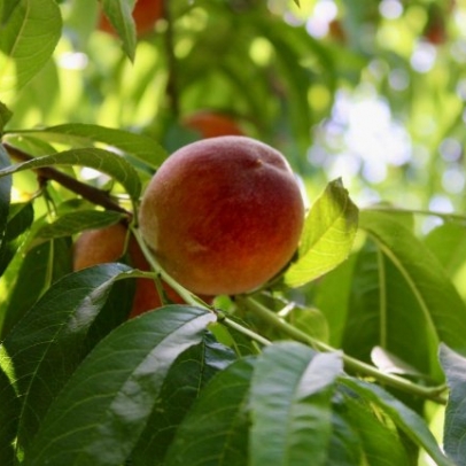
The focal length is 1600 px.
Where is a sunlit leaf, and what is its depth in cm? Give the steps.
Position in the image: (325, 235)
Edge pixels: (298, 286), (346, 189)
Size in pixels = sqrt((346 - 298)^2 + (286 - 189)^2) = 108 px
Actual size: about 4.6 cm
Distance = focal length * actual size / size in pixels = 1600 * 4.6 / 108 = 68.1 cm
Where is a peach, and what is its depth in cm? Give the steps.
Position in the image: (223, 215)
Edge pixels: (152, 249), (296, 179)
Size in pixels = sqrt((296 - 152)^2 + (249 - 179)^2) = 160 px
Actual size: about 6.6 cm
Distance = focal length * actual size / size in pixels = 1600 * 6.6 / 160 = 66.0 cm
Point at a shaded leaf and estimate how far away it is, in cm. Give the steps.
Position in the image: (103, 137)
Edge pixels: (10, 131), (167, 152)
Size in pixels = sqrt((167 - 10)^2 + (152 - 131)^2) = 158 px
Actual size: about 6.9 cm
Distance = focal length * actual size / size in pixels = 1600 * 6.9 / 158 = 69.9 cm
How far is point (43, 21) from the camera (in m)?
0.674
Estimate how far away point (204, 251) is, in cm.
65.4
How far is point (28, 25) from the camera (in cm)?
67.4
